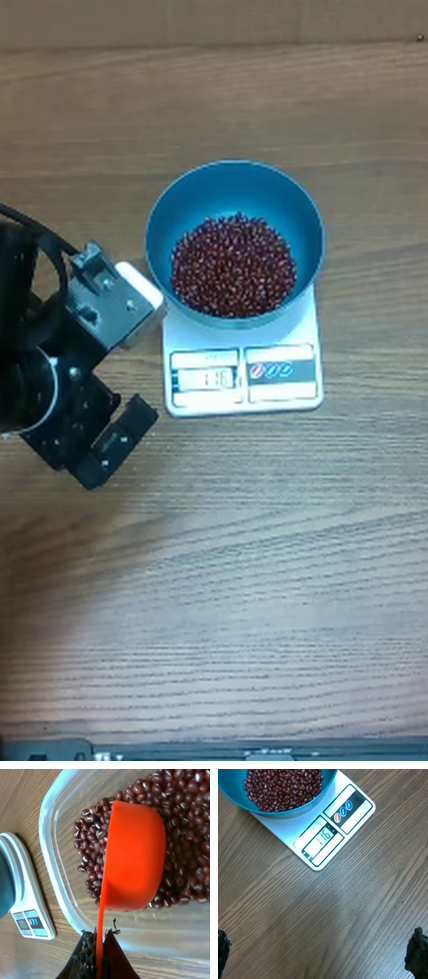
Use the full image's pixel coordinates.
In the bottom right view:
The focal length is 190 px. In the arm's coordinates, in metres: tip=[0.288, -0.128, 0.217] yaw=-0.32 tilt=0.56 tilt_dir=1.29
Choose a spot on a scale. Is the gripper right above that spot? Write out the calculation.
Scale: at (332, 833)
Spot straight below the gripper: (323, 908)
Gap right in the image ≈ 0.014 m
Gap up in the image ≈ 0.124 m
Image right, in the arm's axes = (cos(yaw), sin(yaw)) = (cos(-0.32), sin(-0.32)) = (0.949, -0.315)
Image up, in the arm's axes = (-sin(yaw), cos(yaw)) = (0.315, 0.949)
Move = gap right × image right + gap up × image up = 0.014 × (0.949, -0.315) + 0.124 × (0.315, 0.949) = (0.052, 0.113) m
New position = tip + move = (0.288, -0.128) + (0.052, 0.113) = (0.340, -0.015) m
Length of the move = √(0.052² + 0.113²) = 0.124 m
Lined up (within 0.02 m)? 0.124 ≥ 0.02, so no
